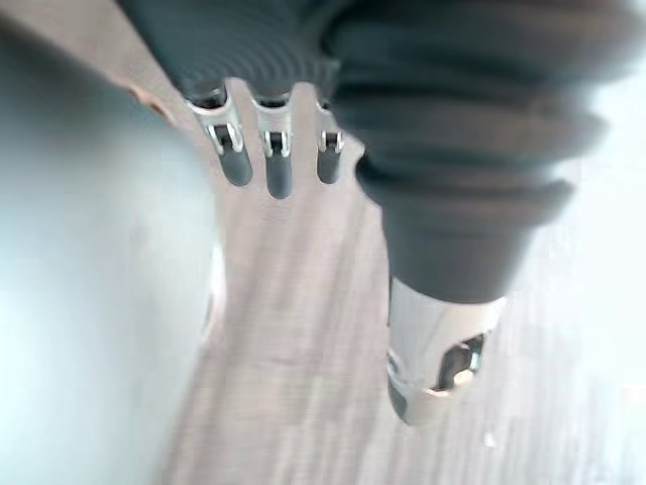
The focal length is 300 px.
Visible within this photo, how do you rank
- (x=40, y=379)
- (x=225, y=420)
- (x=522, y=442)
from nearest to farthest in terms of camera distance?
1. (x=40, y=379)
2. (x=225, y=420)
3. (x=522, y=442)

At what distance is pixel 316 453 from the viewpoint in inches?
25.60

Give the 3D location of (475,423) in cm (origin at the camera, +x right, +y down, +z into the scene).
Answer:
(42.0, 50.8, 89.6)

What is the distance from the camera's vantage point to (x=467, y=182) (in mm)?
54

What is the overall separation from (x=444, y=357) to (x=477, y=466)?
110.0 cm

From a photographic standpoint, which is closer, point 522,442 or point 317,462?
point 317,462

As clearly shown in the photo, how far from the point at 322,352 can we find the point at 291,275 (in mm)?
183

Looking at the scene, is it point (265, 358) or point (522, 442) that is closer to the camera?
point (265, 358)

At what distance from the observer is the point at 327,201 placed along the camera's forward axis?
660mm

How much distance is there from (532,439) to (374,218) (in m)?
0.99

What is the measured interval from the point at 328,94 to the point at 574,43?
3.9 centimetres

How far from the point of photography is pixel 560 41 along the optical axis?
4.0cm

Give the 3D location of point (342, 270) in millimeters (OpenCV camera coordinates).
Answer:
(24, 45, 679)

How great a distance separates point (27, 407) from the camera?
0.13 metres

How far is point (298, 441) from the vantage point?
0.63 meters

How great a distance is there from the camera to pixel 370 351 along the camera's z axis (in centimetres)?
71.7

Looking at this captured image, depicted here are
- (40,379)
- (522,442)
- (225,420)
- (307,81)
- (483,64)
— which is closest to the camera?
(483,64)

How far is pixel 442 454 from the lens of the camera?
0.83 meters

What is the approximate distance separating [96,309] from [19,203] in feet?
0.20

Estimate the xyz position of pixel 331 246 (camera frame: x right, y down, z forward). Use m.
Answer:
(-0.001, -0.009, 0.665)

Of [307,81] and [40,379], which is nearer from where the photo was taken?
[307,81]

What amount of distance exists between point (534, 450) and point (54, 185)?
1430mm

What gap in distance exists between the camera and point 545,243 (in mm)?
1071
